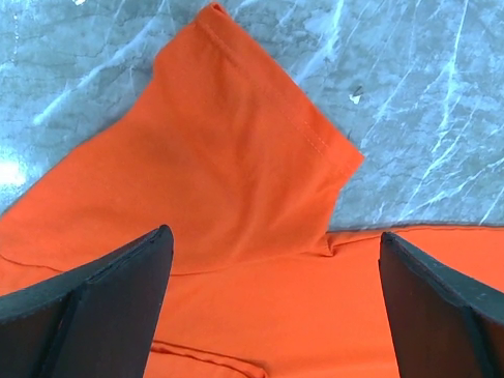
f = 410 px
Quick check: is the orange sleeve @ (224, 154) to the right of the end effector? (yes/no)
No
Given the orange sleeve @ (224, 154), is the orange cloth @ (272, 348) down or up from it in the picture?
down
